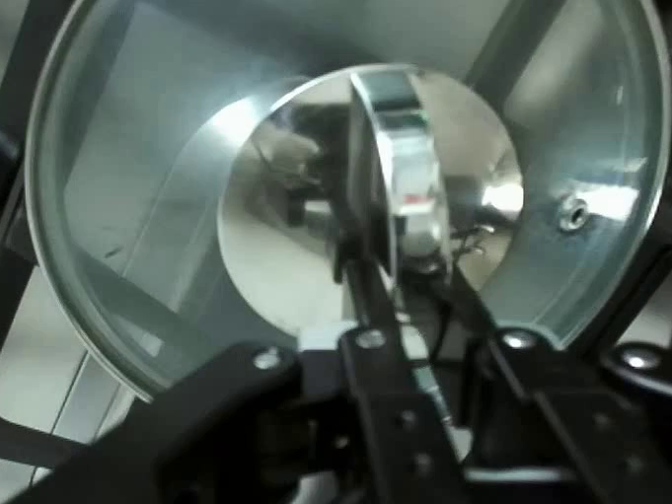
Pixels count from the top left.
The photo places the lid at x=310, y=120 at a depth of 17.9 cm.
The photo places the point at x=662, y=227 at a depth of 24.1 cm.
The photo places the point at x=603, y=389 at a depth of 11.0 cm.
